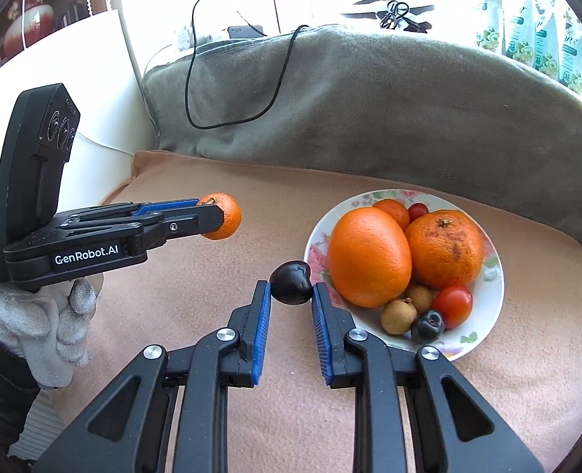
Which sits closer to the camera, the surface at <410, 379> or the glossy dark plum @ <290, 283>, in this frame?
the surface at <410, 379>
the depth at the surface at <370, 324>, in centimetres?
approx. 16.1 centimetres
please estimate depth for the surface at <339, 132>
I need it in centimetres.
approx. 23.9 centimetres
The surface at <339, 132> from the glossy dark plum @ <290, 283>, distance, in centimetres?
approx. 18.7 centimetres
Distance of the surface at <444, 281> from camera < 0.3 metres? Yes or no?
yes
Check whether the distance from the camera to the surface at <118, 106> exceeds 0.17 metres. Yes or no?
yes
